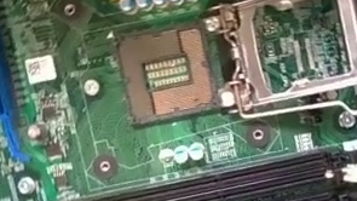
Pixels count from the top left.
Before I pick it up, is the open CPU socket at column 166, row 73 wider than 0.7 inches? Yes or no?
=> yes
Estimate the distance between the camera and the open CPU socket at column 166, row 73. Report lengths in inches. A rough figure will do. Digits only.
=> 9
